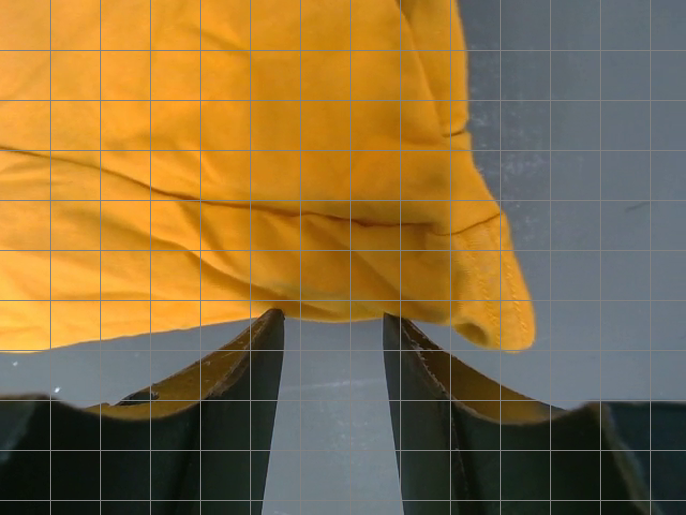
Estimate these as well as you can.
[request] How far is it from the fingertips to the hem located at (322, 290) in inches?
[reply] 0.7 in.
